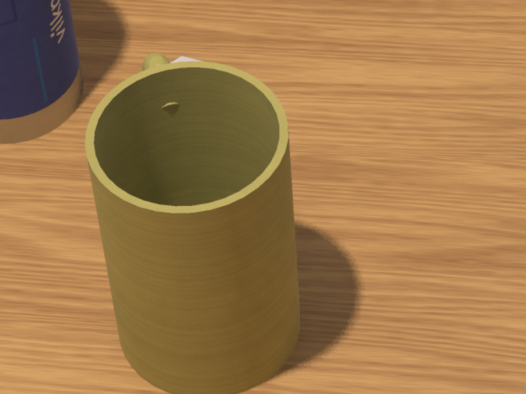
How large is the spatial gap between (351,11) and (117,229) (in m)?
0.226

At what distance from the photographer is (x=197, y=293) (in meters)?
0.714

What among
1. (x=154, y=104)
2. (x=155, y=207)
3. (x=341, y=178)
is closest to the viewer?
(x=155, y=207)

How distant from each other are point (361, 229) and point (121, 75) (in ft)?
0.436

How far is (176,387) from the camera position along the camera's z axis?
2.496 ft

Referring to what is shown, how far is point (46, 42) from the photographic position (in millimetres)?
819

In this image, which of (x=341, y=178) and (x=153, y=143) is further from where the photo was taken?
(x=341, y=178)

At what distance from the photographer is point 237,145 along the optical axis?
2.459ft

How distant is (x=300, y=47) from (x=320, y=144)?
0.056m

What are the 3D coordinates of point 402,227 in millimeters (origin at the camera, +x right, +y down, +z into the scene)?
(55, 12, 811)

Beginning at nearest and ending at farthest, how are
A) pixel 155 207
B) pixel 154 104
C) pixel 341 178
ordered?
pixel 155 207 → pixel 154 104 → pixel 341 178

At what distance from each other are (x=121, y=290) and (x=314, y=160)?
0.435 feet

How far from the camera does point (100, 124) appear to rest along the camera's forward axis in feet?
2.339

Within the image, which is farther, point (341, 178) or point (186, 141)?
point (341, 178)

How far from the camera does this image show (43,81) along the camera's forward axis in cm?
83.1

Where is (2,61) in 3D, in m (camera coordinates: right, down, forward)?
(-0.103, -0.053, 0.814)

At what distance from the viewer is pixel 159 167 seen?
29.89 inches

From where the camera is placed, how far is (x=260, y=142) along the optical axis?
737 millimetres

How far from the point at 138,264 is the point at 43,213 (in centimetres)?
12.4

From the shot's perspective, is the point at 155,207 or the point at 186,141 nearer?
the point at 155,207

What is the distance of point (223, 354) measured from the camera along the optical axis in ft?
2.438

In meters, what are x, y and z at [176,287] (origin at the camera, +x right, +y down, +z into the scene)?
(-0.030, 0.031, 0.713)

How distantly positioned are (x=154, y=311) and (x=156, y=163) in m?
0.060
